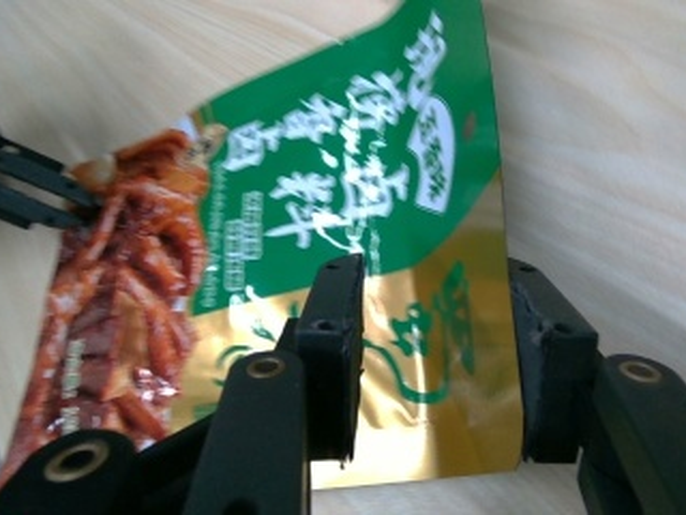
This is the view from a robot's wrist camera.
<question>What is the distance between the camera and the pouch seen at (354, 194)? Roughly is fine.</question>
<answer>The camera is 16 centimetres from the pouch seen at (354, 194).</answer>
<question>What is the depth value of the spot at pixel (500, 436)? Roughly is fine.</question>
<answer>Its depth is about 9 centimetres.</answer>
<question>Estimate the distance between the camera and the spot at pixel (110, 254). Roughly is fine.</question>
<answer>Around 20 centimetres.</answer>
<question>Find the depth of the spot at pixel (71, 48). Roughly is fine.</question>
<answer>I'd say 32 centimetres.</answer>
